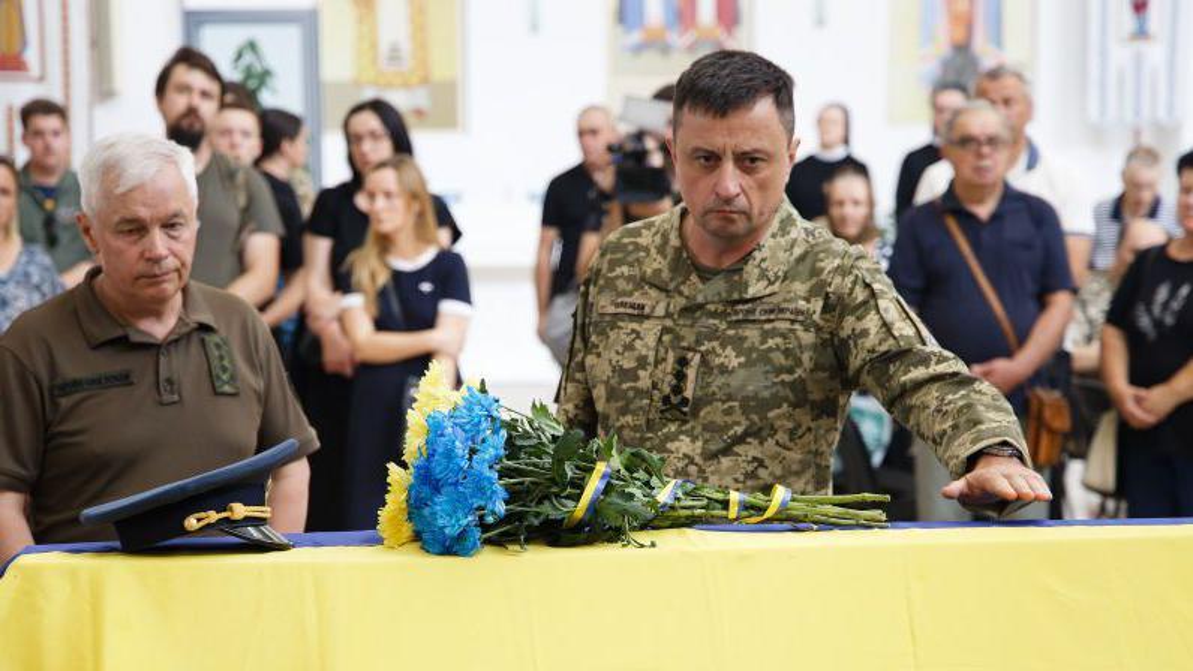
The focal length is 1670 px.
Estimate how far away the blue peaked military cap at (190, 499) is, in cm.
239.5
